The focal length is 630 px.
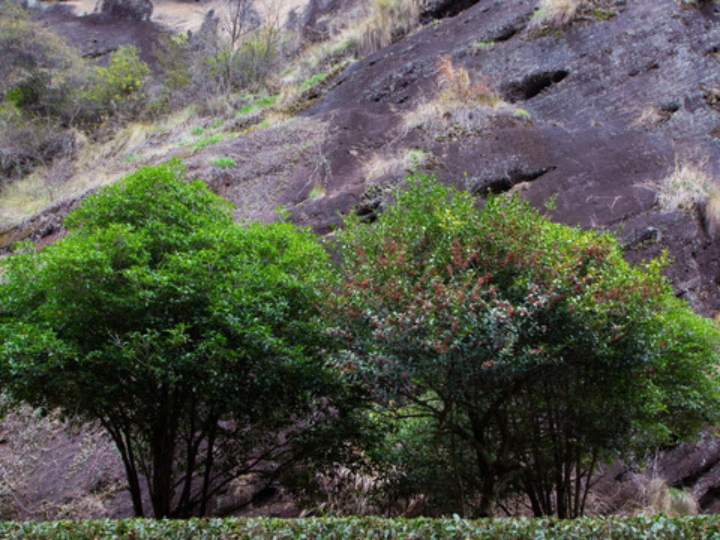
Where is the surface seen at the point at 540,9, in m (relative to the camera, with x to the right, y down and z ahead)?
(4.60, -6.62, 16.11)

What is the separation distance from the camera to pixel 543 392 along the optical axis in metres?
6.89

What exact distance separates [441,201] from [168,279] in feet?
10.1

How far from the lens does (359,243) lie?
7203 mm

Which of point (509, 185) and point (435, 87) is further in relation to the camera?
point (435, 87)

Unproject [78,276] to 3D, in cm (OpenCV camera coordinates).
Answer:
(-284, 7, 639)

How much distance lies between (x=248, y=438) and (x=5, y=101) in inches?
868

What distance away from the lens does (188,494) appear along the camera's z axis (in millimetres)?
7337

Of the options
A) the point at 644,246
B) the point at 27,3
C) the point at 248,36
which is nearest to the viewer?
the point at 644,246

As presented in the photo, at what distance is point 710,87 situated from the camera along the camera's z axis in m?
13.5

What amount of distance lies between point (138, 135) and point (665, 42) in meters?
15.6

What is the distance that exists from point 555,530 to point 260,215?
10246 mm

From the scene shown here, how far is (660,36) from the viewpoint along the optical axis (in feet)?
47.5

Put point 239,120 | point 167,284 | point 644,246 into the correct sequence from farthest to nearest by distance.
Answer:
point 239,120
point 644,246
point 167,284

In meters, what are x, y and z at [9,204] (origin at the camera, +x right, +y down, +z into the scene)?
(-10.54, -1.96, 19.03)

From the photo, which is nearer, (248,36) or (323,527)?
(323,527)

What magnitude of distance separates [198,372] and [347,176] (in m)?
8.11

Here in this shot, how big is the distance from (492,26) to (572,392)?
12.6m

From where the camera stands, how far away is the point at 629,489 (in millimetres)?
8934

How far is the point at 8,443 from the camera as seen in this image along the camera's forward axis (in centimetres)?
1091

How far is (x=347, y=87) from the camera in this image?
17.5 meters

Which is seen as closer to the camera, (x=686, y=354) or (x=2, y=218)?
(x=686, y=354)

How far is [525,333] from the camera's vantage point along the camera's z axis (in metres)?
5.73
